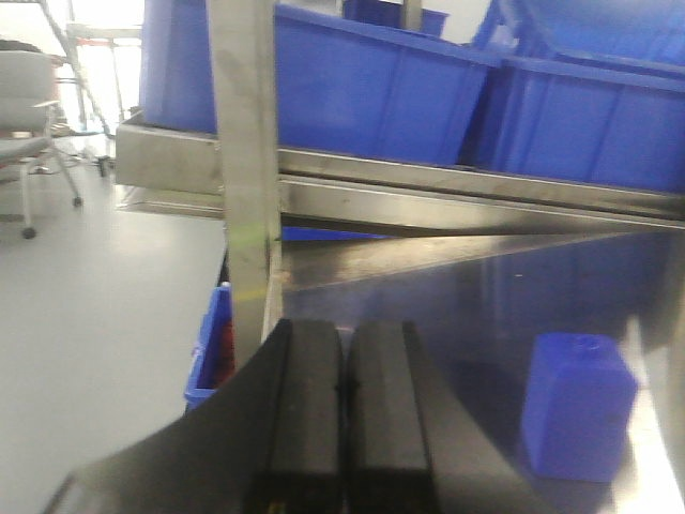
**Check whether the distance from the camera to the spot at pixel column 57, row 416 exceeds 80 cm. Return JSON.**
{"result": true}

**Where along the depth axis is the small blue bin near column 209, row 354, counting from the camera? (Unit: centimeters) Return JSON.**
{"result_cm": 95.1}

